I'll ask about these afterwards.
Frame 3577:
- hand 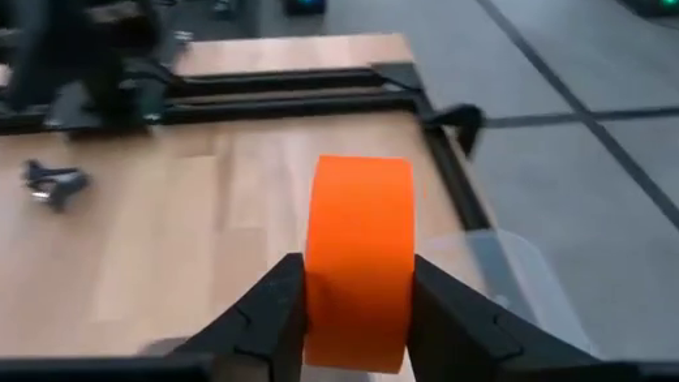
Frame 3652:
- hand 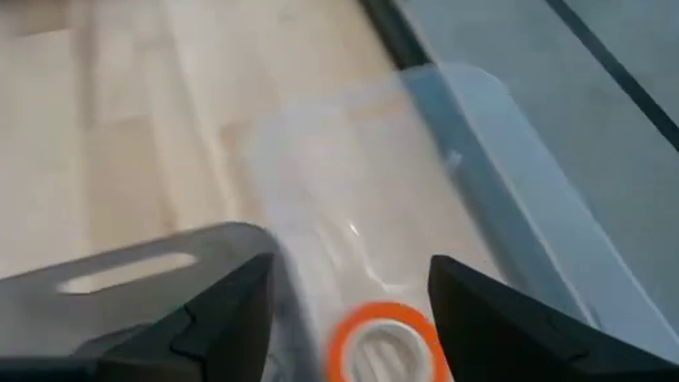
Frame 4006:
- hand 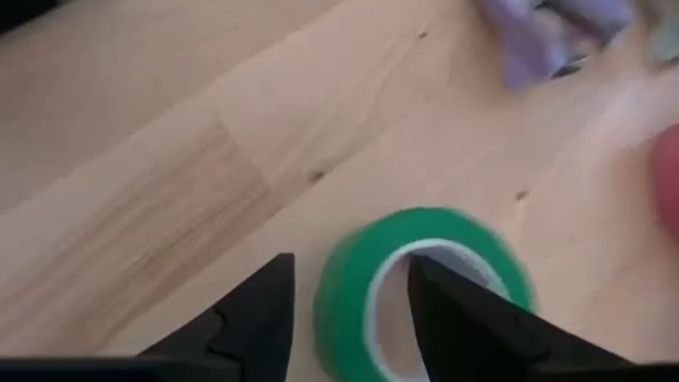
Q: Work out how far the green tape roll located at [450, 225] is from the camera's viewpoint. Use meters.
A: It's 0.12 meters away.
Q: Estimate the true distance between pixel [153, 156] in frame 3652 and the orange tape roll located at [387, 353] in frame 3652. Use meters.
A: My estimate is 0.20 meters.
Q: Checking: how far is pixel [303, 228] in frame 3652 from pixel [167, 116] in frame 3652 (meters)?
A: My estimate is 0.13 meters.
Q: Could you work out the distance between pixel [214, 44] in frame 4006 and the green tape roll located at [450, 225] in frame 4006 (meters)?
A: I get 0.10 meters.
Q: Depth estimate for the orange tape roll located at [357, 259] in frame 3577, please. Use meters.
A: Maybe 0.10 meters.
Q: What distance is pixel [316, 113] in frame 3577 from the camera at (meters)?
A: Pixel [316, 113] in frame 3577 sits about 0.52 meters away.
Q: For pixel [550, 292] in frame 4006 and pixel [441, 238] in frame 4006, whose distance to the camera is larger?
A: My answer is pixel [550, 292] in frame 4006.
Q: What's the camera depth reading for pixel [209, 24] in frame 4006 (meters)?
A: About 0.14 meters from the camera.
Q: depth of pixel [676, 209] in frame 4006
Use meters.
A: Around 0.17 meters.
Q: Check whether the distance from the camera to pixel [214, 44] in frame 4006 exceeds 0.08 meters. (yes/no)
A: yes
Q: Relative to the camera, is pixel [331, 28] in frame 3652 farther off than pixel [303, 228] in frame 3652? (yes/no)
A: yes
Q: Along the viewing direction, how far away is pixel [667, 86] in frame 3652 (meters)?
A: Maybe 1.57 meters.
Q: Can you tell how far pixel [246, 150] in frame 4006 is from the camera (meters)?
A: It's roughly 0.14 meters from the lens.
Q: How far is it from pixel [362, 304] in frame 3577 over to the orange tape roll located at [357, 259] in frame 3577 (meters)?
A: 0.01 meters or so.
